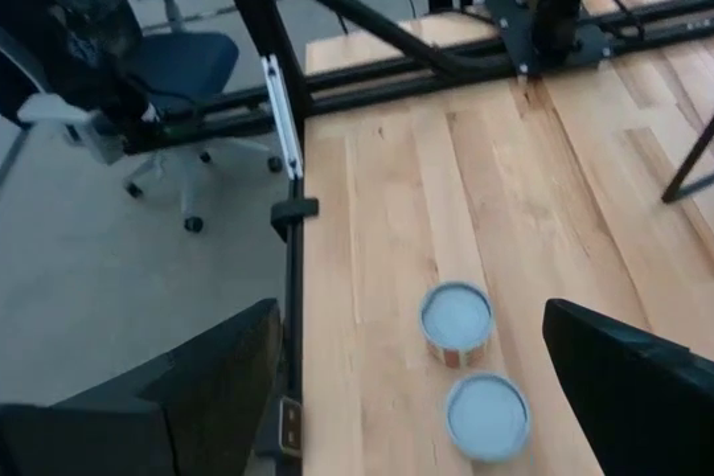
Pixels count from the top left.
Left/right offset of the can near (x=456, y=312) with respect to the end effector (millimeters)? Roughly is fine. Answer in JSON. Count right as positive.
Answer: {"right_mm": 58}
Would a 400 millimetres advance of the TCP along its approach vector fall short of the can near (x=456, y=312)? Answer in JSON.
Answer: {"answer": false}
